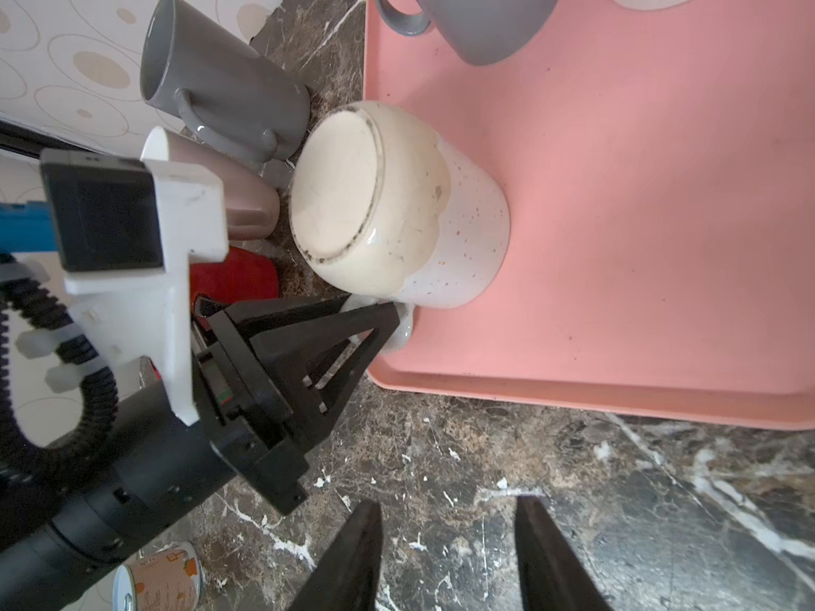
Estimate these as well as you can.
<question>For this image, determine the depth of the white speckled mug at (398,210). I need it in cm.</question>
<answer>15.0 cm.</answer>
<question>Distance between the white speckled mug at (398,210) and the grey mug at (207,80) please
I need it in cm.</question>
<answer>25.3 cm.</answer>
<question>Tell me the width of the white speckled mug at (398,210) in the real world. I need it in cm.</question>
<answer>8.0 cm.</answer>
